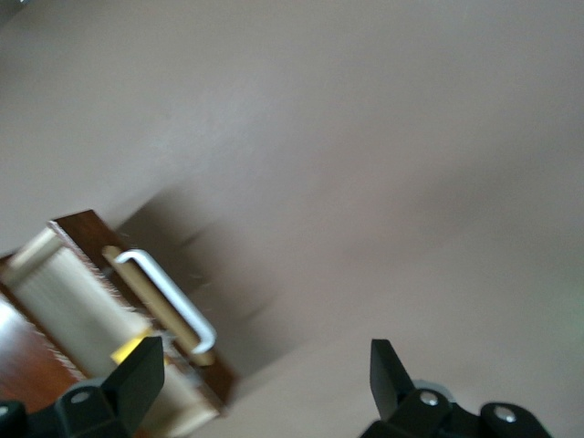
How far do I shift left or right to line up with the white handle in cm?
Left: 12.7 centimetres.
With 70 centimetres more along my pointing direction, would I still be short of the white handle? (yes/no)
No.
